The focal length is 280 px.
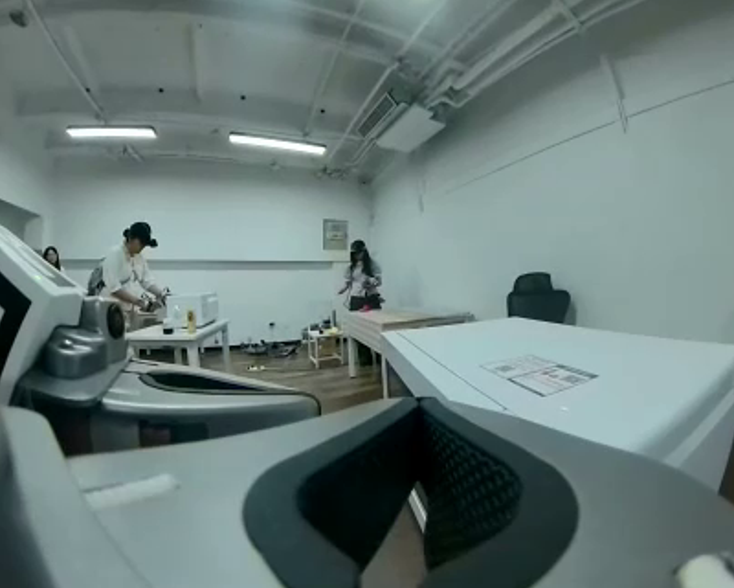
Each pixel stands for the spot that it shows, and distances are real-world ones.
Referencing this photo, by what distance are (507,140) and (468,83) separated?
2.045ft

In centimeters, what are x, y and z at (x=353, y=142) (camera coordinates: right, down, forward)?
(-27.2, -225.2, 383.6)

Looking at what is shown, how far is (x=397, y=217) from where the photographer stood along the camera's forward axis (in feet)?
13.374

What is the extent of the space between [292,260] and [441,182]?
2.792m

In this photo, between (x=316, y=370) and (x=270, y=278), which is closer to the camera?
(x=316, y=370)

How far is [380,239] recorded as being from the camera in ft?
15.246

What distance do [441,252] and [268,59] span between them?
9.424 ft

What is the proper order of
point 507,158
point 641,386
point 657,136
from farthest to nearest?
point 507,158
point 657,136
point 641,386

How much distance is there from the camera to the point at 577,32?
38.60 inches

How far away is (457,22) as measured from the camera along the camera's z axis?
1.695 m

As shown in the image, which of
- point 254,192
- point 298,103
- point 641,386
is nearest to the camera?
point 641,386

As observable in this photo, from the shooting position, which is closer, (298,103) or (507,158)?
(507,158)

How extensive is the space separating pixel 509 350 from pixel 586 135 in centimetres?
210.2

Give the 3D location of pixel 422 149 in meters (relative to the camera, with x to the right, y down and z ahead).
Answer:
(0.696, -1.925, 3.341)

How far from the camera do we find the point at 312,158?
4.254 m

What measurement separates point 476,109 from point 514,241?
60.39 inches

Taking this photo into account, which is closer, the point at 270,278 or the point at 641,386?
the point at 641,386

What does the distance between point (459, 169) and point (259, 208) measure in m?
3.284

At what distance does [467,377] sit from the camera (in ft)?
0.756

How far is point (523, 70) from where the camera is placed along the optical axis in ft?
5.750

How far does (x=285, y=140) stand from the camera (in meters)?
3.082

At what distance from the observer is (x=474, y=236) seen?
2585 mm

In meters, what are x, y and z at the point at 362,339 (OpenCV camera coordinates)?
(-0.050, 0.440, 2.734)
